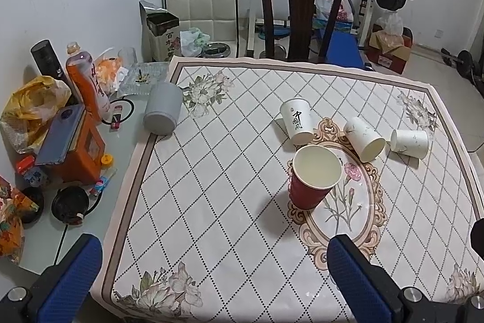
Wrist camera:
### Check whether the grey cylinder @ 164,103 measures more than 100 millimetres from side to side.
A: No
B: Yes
A

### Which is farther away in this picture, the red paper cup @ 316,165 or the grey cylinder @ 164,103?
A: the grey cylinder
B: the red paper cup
A

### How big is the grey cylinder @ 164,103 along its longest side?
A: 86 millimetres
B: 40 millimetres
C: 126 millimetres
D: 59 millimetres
C

